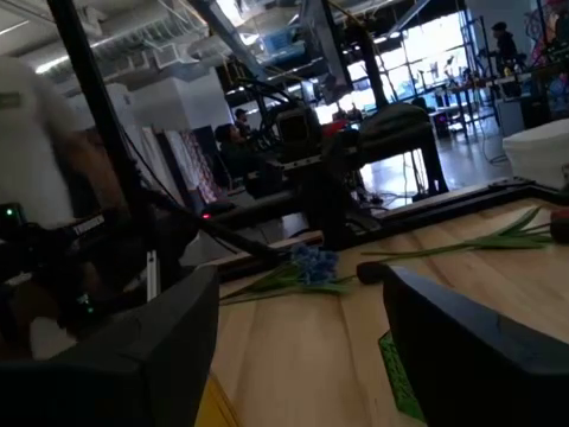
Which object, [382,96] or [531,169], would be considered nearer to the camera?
[382,96]

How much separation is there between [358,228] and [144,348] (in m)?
0.752

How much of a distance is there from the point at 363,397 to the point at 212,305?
0.320m

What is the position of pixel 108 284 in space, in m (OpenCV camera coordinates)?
(-0.390, 0.156, 0.839)

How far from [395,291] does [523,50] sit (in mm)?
5117

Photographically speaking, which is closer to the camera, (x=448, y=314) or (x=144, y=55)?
(x=448, y=314)

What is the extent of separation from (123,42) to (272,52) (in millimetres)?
1790

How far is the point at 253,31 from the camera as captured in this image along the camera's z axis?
488.3cm

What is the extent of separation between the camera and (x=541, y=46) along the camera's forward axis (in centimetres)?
405.1

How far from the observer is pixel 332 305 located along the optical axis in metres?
0.555

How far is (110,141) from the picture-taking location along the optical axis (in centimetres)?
71.3

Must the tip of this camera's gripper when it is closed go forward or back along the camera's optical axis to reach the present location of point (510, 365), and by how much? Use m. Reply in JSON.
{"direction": "back", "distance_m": 0.048}

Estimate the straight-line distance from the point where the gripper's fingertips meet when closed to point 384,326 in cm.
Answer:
39.0

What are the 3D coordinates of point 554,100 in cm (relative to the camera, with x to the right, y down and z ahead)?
(269.6, -113.3, 396.1)

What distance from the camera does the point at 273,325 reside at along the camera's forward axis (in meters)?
0.552

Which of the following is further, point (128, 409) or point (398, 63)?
point (398, 63)

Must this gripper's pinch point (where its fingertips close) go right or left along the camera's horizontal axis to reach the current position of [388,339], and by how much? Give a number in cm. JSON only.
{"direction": "right", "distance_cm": 8.3}

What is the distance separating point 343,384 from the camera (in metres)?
0.389

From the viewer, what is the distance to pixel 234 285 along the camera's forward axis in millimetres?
753

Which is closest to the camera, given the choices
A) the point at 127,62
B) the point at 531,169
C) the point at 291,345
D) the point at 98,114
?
the point at 291,345

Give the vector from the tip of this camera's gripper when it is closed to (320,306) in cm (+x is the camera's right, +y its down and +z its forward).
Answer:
(4.6, 11.5, 45.3)

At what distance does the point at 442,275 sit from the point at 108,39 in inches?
179.37

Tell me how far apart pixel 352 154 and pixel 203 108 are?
4782mm

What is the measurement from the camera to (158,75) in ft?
16.069

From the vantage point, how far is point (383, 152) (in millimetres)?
1112

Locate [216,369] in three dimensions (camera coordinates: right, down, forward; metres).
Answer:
(-0.086, 0.197, 0.484)

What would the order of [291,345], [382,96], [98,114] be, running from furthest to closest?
[382,96] > [98,114] > [291,345]
